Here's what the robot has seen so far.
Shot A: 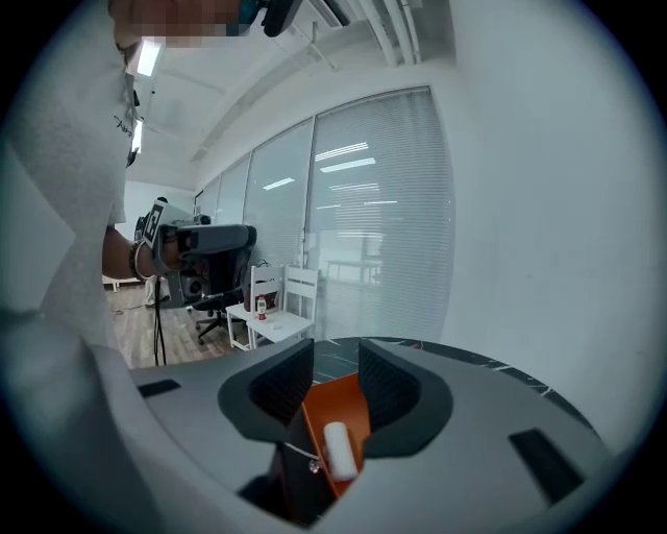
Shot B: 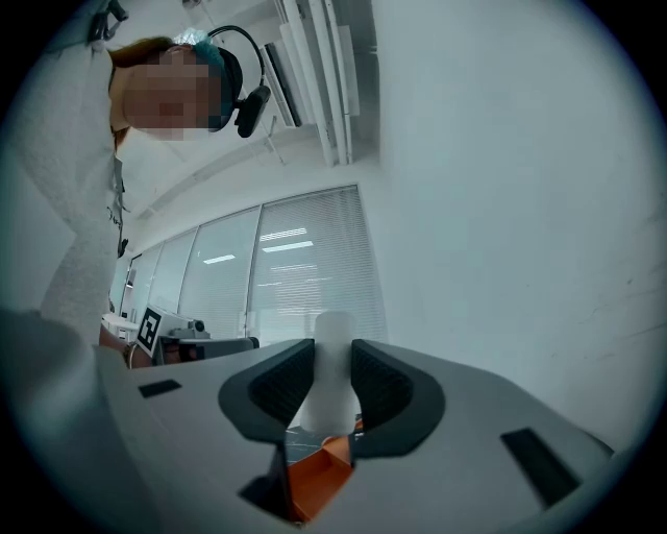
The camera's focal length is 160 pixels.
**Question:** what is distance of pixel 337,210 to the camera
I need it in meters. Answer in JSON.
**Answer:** {"answer_m": 1.4}

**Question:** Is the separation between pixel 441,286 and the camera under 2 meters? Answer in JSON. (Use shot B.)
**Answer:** {"answer": true}

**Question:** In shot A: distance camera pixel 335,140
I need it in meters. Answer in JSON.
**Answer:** {"answer_m": 1.1}

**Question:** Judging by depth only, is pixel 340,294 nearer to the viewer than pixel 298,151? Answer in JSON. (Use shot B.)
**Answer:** {"answer": true}

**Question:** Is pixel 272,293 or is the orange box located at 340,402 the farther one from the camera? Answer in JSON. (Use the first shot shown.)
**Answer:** {"answer": "pixel 272,293"}

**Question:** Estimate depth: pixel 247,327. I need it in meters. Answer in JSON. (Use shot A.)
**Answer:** {"answer_m": 1.8}

